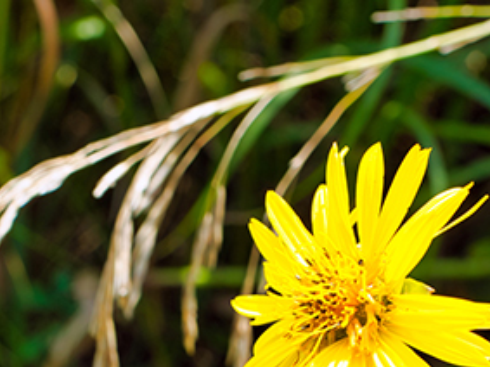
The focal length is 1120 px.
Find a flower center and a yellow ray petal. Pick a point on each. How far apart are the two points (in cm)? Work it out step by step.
Flower center: pixel (340, 305), depth: about 26.7 cm
Yellow ray petal: pixel (451, 312), depth: about 23.4 cm
Offset in the image plane: about 2.3 cm
Depth offset = 26.7 - 23.4 = 3.3 cm
Straight-line distance = sqrt(offset in the image plane^2 + depth offset^2) = sqrt(2.3^2 + 3.3^2) = 4.0 cm
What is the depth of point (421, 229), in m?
0.24
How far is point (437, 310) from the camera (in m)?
0.24
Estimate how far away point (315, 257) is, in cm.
27.4
